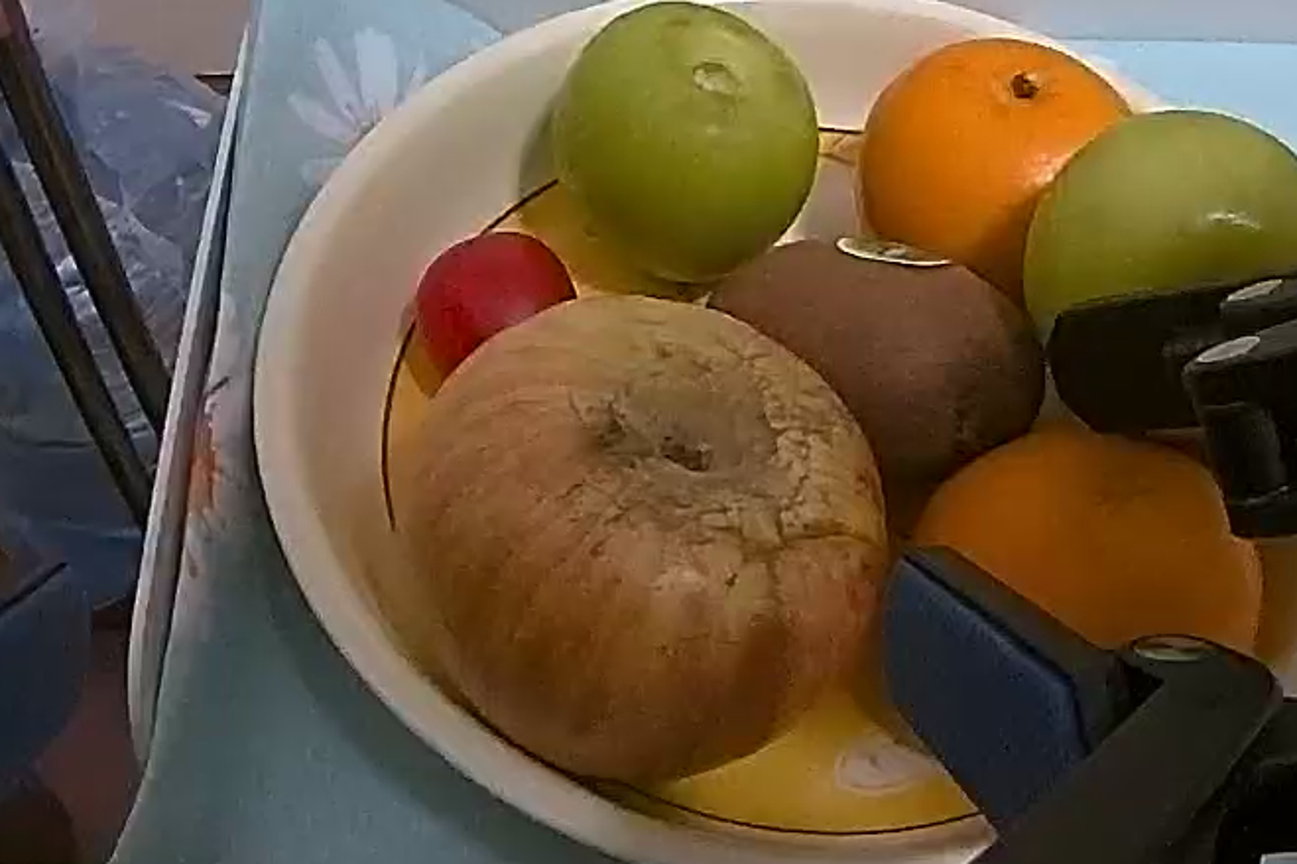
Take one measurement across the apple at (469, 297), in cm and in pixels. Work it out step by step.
Actual size ≈ 2.9 cm
Opposite edges: (417, 329), (550, 248)
Apparent size = sqrt((550 - 417)^2 + (329 - 248)^2) = 156 px
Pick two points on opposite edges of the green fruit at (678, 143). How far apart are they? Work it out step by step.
Actual size ≈ 5.0 cm
Opposite edges: (596, 226), (777, 45)
Apparent size = sqrt((777 - 596)^2 + (226 - 45)^2) = 256 px
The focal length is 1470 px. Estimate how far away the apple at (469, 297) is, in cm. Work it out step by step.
Depth = focal length * actual size / apparent size = 1470 * 2.9 / 156 = 27.3 cm
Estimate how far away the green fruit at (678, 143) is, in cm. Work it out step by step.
Depth = focal length * actual size / apparent size = 1470 * 5.0 / 256 = 28.7 cm
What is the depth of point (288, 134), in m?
0.29
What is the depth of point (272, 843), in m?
0.22
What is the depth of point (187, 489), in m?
0.23
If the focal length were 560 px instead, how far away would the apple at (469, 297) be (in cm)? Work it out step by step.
Depth = focal length * actual size / apparent size = 560 * 2.9 / 156 = 10.4 cm
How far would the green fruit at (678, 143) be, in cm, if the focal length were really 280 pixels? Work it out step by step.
Depth = focal length * actual size / apparent size = 280 * 5.0 / 256 = 5.5 cm
